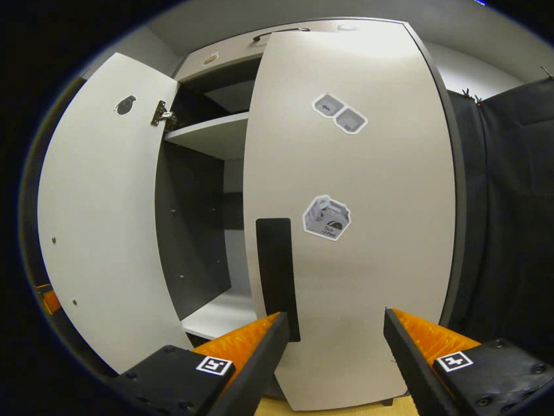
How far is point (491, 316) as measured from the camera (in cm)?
46.5

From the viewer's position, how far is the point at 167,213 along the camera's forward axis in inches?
15.79

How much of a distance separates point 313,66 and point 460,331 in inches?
57.56

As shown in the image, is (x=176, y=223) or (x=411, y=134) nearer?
(x=411, y=134)

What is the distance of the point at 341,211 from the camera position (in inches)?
8.58

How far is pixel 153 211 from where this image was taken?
0.36 metres

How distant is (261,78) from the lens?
0.24 metres

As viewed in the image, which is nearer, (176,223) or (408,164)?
(408,164)

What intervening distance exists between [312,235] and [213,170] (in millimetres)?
452

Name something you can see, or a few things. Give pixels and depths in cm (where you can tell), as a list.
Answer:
- dark inner wall (192,241): 48.1 cm
- black handle (276,268)

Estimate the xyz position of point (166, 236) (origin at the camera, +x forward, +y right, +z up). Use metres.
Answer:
(0.394, -0.236, -0.061)

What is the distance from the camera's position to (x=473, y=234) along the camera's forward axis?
0.66 meters

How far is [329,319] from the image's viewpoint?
0.22 meters

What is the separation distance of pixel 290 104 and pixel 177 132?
10.58 inches

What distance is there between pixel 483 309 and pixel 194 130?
1.40 metres

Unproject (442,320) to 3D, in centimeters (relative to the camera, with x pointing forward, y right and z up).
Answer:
(18.2, 21.8, -18.0)

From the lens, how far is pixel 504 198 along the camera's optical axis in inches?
20.94

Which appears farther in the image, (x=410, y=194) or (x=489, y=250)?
(x=489, y=250)
